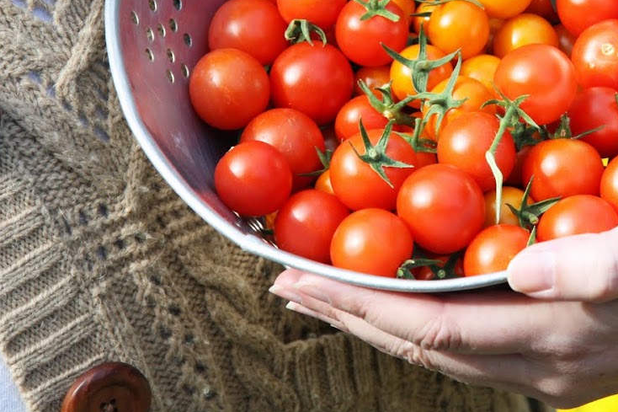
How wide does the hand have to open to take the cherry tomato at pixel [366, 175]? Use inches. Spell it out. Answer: One inch
